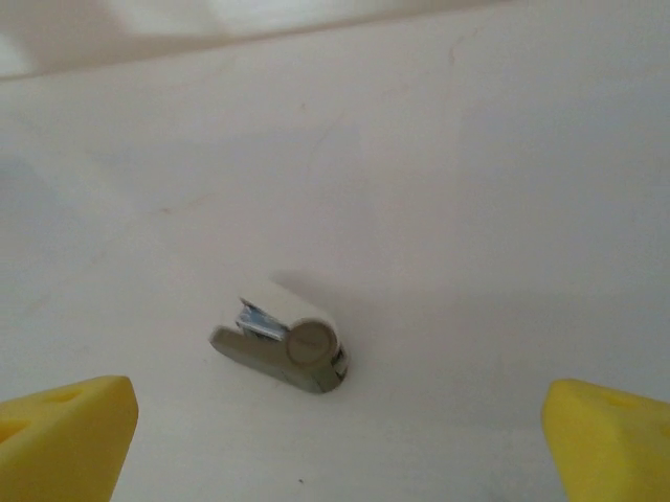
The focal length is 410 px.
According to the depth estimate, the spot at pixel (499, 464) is 161 millimetres from the camera.
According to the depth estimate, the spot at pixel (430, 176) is 259 millimetres from the camera.
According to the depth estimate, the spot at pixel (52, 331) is 251 millimetres from the camera.
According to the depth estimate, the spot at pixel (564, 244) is 211 millimetres from the camera.
